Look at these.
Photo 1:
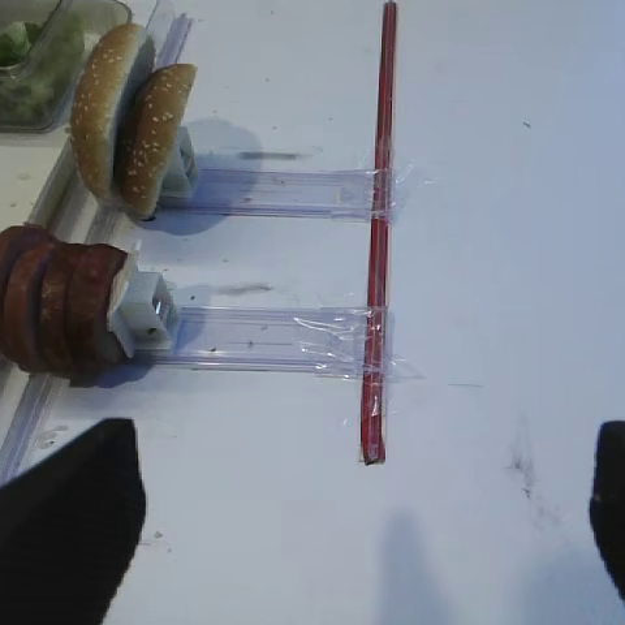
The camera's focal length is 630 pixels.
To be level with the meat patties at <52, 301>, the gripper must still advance 16.2 cm.
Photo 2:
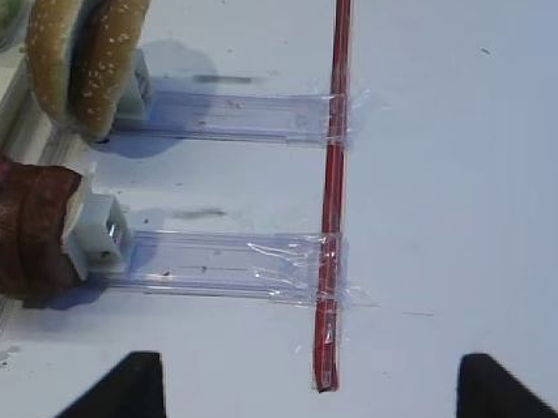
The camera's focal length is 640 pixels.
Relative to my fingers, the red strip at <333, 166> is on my right.
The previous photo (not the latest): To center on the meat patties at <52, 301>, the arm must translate left.
